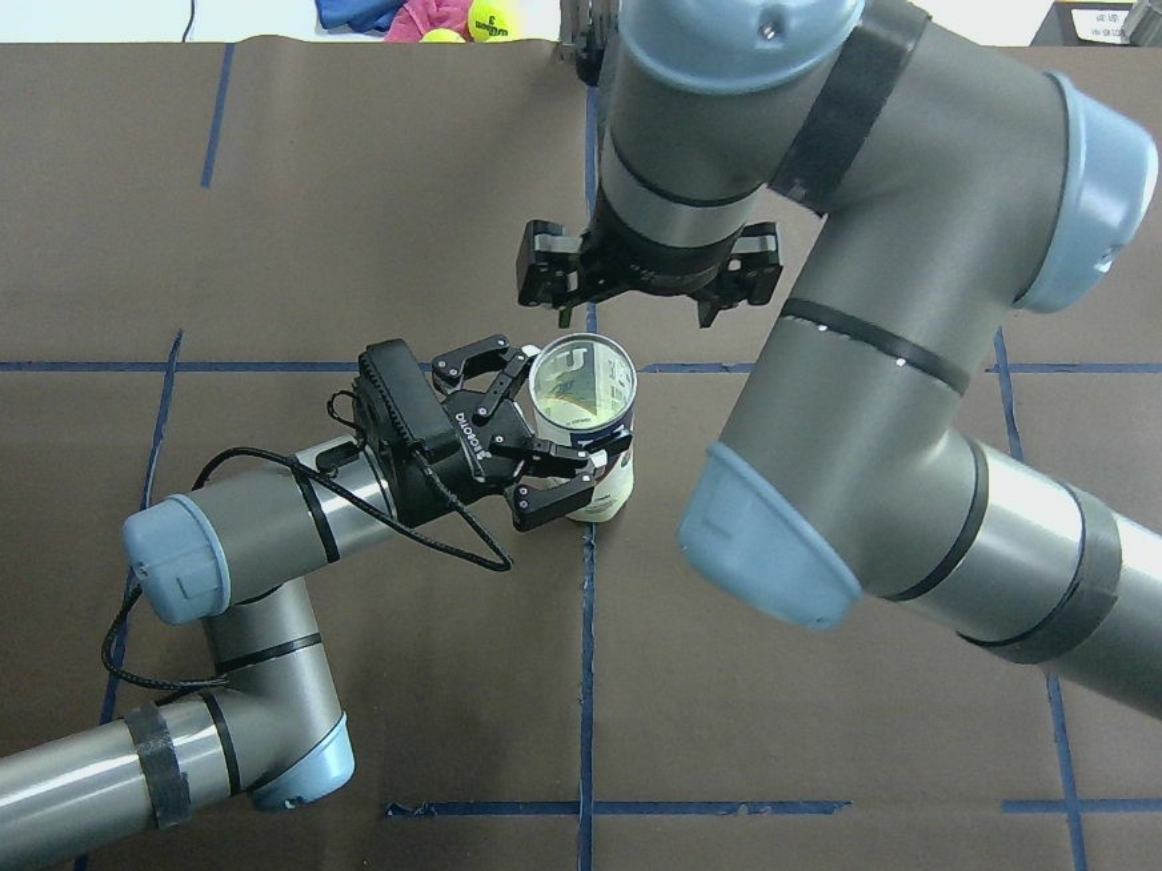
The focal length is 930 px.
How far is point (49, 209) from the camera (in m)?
0.953
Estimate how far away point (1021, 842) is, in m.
0.751
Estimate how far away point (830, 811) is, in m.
0.758
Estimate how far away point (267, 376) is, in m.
0.891
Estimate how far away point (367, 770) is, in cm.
76.4
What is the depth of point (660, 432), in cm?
87.4
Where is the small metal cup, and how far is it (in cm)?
(1148, 21), 107.6 cm
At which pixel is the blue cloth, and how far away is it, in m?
(363, 16), 1.173 m
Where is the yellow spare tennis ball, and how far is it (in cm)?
(488, 20), 112.4 cm
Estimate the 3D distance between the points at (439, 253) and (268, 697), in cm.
48.6
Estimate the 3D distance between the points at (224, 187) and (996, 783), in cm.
92.8
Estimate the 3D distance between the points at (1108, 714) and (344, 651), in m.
0.651
